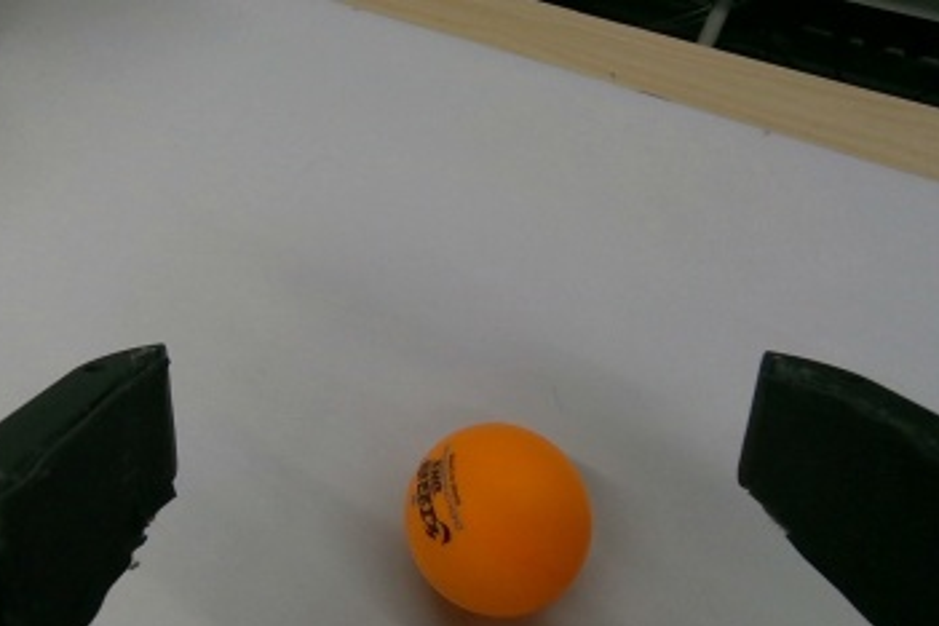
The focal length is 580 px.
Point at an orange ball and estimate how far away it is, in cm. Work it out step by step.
Position in the image: (498, 517)
Opposite edges: (405, 520), (592, 520)
Span in the image = 592 - 405 = 187 px
True span ≈ 3.9 cm
Depth = focal length · true span / span in the image = 580 · 3.9 / 187 = 12.1 cm
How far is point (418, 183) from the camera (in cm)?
21.6
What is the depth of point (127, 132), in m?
0.235
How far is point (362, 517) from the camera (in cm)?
14.7
